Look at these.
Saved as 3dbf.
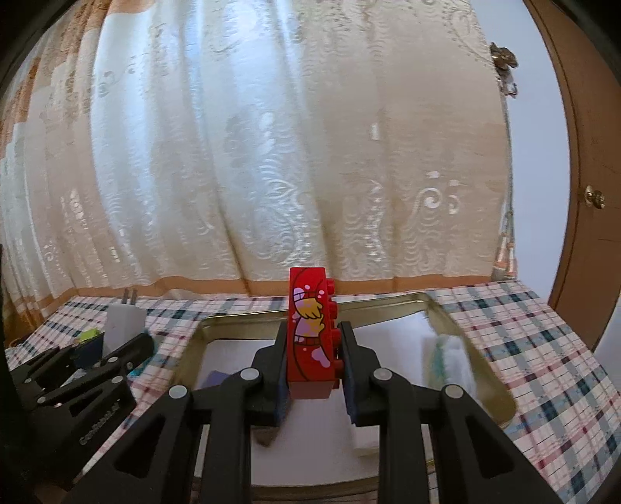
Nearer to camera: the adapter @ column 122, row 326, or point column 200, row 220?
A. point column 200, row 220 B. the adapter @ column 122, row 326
B. the adapter @ column 122, row 326

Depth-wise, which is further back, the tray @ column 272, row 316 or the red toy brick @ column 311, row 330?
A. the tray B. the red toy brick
A. the tray

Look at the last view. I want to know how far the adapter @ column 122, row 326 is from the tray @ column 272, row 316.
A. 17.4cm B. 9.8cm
A. 17.4cm

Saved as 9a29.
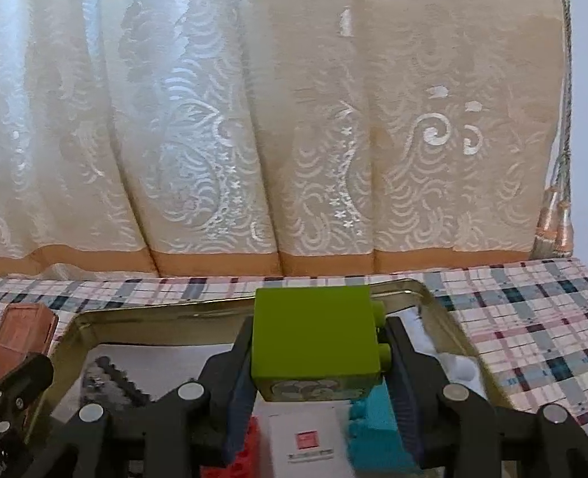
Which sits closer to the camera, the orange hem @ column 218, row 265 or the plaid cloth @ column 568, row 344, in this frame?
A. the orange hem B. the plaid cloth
B. the plaid cloth

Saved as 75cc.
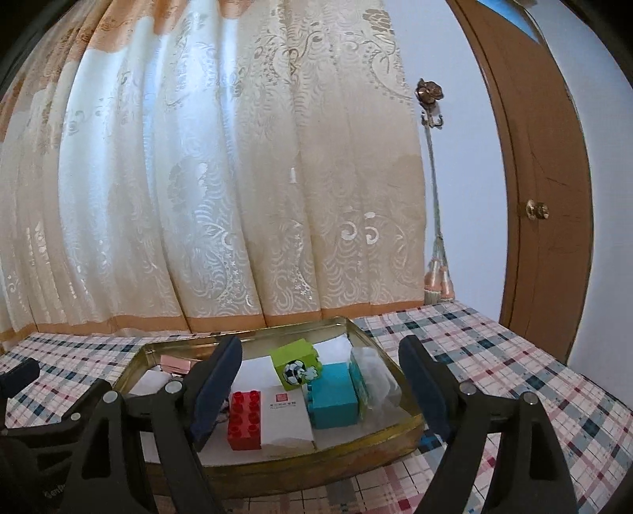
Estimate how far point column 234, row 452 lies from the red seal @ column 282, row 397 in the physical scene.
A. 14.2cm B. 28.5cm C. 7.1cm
C. 7.1cm

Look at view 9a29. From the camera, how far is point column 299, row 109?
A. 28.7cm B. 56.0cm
A. 28.7cm

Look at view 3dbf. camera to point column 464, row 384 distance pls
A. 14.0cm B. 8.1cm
A. 14.0cm

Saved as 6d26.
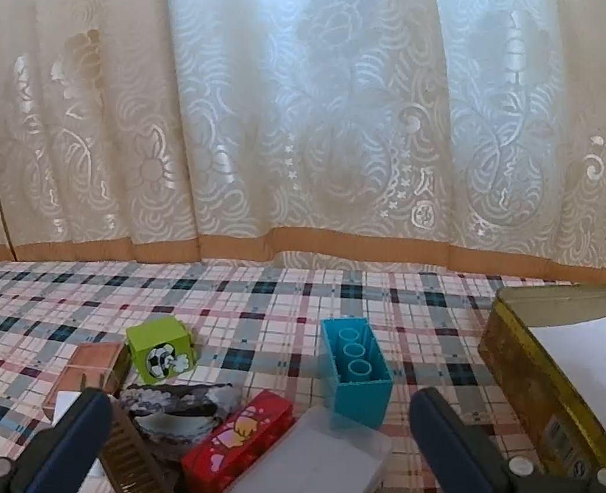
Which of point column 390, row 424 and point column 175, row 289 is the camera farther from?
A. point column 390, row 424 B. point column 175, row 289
B. point column 175, row 289

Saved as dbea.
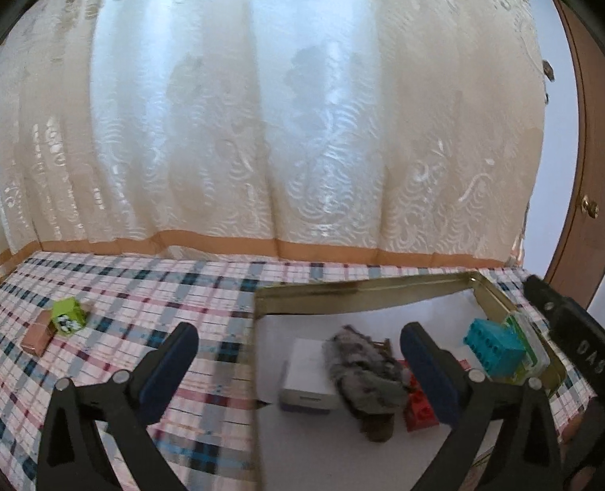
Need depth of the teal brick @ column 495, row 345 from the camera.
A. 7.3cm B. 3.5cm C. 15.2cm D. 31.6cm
C. 15.2cm

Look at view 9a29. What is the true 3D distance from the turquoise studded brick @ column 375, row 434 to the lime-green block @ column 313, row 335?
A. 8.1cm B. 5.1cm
A. 8.1cm

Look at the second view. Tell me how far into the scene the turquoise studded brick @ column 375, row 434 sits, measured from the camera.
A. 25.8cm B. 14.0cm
B. 14.0cm

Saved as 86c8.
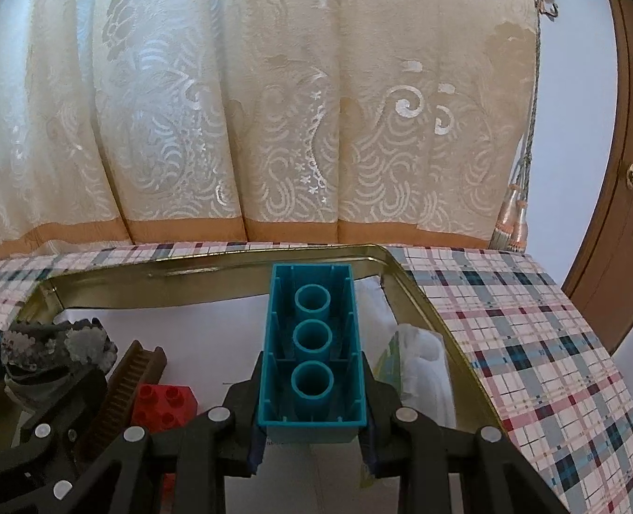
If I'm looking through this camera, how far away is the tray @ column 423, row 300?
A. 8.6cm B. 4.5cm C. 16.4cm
C. 16.4cm

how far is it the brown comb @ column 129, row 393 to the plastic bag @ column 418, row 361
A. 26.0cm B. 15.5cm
B. 15.5cm

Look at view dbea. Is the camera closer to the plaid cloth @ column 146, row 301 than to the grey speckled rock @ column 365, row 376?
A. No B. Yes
A. No

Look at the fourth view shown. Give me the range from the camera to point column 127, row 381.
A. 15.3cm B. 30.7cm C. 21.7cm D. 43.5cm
C. 21.7cm

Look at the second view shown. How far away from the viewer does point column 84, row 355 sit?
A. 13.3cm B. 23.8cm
B. 23.8cm

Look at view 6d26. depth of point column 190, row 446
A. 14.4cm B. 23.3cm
A. 14.4cm

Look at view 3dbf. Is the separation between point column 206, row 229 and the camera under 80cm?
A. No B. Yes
B. Yes

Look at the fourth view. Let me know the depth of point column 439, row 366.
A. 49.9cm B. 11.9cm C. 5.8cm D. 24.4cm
D. 24.4cm

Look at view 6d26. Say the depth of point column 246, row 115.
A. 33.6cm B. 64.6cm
A. 33.6cm

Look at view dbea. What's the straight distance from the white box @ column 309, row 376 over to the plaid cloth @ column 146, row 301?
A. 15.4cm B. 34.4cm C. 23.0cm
C. 23.0cm

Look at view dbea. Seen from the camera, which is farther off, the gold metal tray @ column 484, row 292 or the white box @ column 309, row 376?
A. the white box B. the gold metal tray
B. the gold metal tray

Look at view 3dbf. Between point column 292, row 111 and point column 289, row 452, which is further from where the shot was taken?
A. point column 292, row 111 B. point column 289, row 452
A. point column 292, row 111

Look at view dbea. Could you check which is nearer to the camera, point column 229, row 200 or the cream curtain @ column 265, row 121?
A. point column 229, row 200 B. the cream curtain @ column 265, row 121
B. the cream curtain @ column 265, row 121

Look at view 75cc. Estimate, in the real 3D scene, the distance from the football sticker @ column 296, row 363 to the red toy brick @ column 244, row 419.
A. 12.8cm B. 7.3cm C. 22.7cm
B. 7.3cm

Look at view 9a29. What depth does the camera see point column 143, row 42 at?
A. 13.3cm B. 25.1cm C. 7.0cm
B. 25.1cm

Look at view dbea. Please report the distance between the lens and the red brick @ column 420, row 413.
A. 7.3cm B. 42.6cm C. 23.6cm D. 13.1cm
D. 13.1cm

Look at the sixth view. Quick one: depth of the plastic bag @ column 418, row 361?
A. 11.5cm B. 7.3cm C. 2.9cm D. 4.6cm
A. 11.5cm

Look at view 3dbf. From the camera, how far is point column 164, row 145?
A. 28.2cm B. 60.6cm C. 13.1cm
A. 28.2cm

